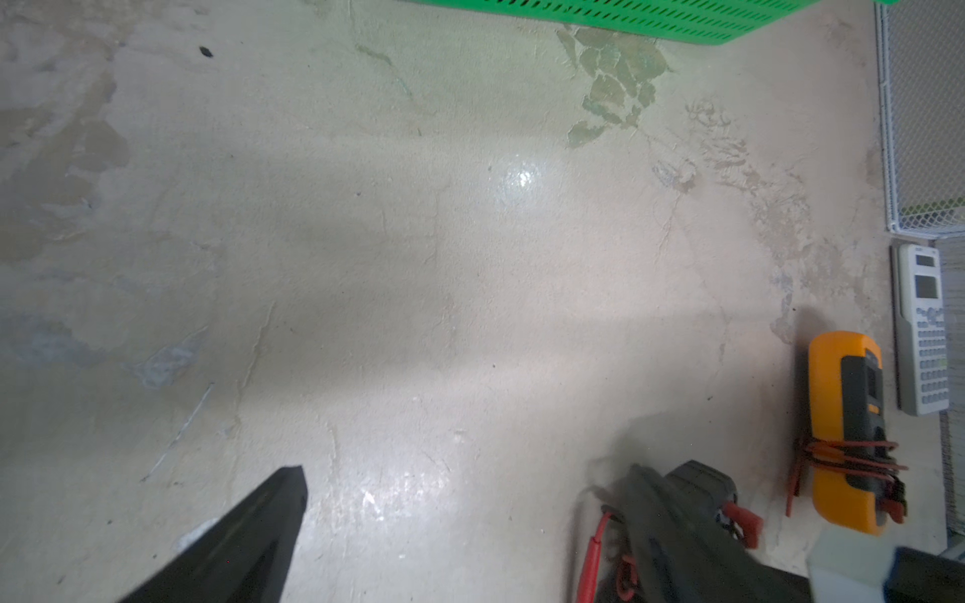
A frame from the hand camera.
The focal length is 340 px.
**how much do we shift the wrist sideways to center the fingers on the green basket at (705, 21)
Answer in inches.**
6.3 inches to the right

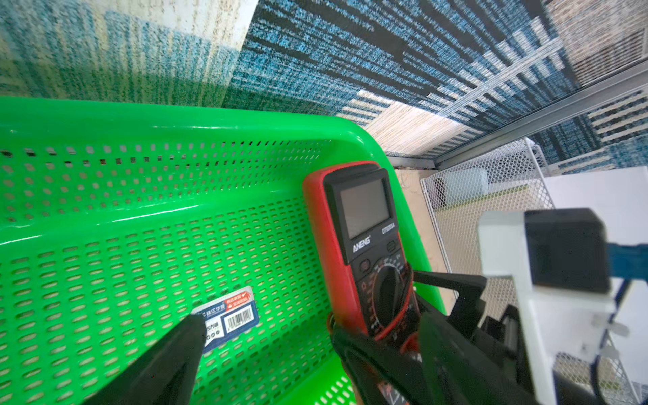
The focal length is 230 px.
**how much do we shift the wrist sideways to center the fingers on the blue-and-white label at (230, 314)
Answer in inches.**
2.9 inches to the left

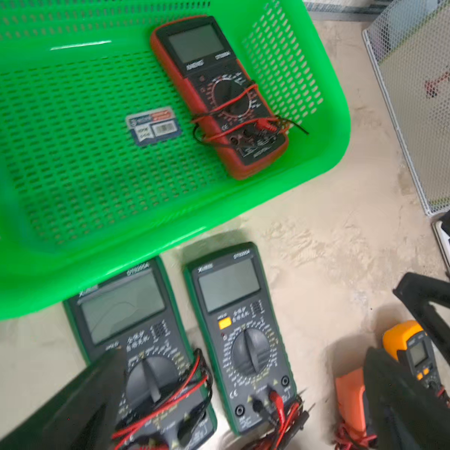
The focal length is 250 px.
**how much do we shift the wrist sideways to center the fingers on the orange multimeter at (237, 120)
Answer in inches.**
0.5 inches to the left

